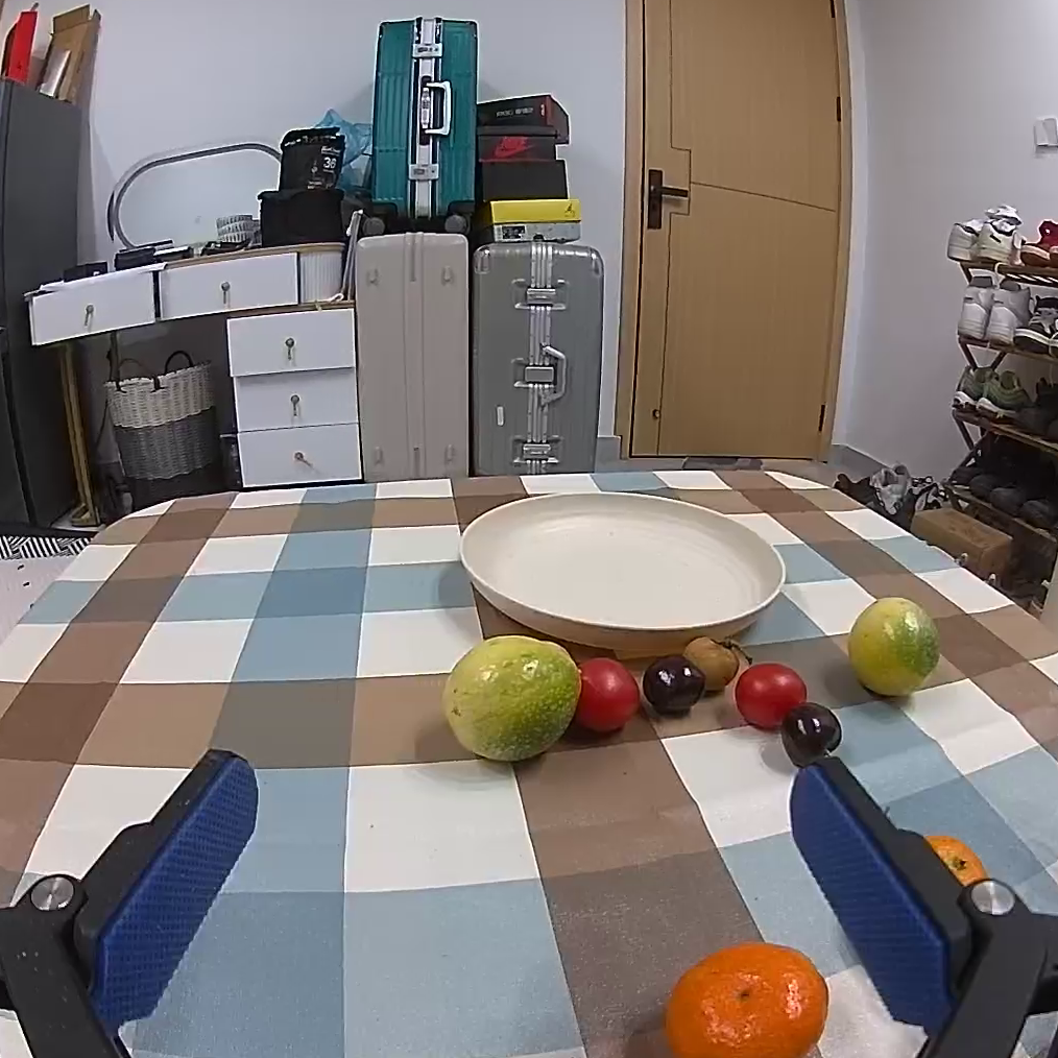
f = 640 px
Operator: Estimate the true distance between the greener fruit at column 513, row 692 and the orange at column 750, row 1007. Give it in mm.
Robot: 137 millimeters.
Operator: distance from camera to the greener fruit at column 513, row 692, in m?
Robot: 0.229 meters.
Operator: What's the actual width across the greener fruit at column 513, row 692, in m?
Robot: 0.049 meters.
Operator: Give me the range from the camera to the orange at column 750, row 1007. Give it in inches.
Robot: 4.7 inches.
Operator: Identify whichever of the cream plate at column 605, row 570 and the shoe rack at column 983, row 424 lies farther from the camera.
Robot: The shoe rack.
